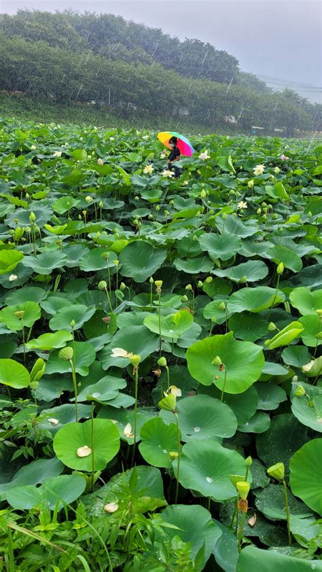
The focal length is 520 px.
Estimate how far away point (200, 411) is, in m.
3.568
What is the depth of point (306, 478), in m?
3.000
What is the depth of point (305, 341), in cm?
410.6
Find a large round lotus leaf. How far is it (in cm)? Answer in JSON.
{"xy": [139, 489], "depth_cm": 308.2}
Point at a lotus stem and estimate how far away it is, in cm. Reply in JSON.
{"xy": [135, 415], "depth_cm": 334.0}
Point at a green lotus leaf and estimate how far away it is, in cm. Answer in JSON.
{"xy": [47, 493], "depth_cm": 290.9}
